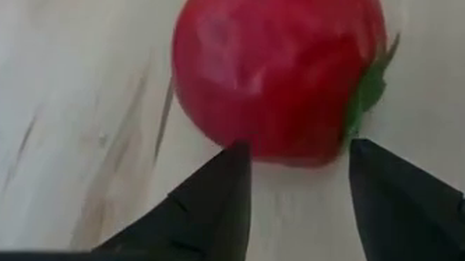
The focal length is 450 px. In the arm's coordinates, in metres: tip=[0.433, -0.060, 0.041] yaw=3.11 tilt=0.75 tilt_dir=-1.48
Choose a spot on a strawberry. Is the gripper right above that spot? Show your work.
Strawberry: pixel (279, 80)
Spot straight below the gripper: (306, 170)
Gap right in the picture ≈ -0.006 m
Gap up in the picture ≈ 0.019 m
Picture right, in the arm's axes = (cos(yaw), sin(yaw)) = (cos(3.11), sin(3.11)) = (-1.000, 0.032)
Picture up, in the arm's axes = (-sin(yaw), cos(yaw)) = (-0.032, -1.000)
Move = gap right × picture right + gap up × picture up = -0.006 × (-1.000, 0.032) + 0.019 × (-0.032, -1.000) = (0.005, -0.019) m
Target = tip + move = (0.433, -0.060) + (0.005, -0.019) = (0.438, -0.079) m
Length of the move = √(0.005² + (-0.019)²) = 0.01965 m
Lined up (within 0.02 m)? 0.01965 < 0.02, so yes
